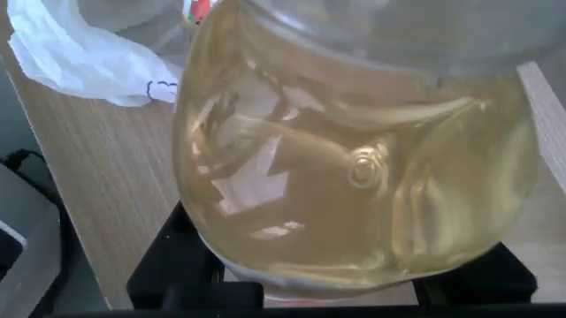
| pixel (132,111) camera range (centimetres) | 32 |
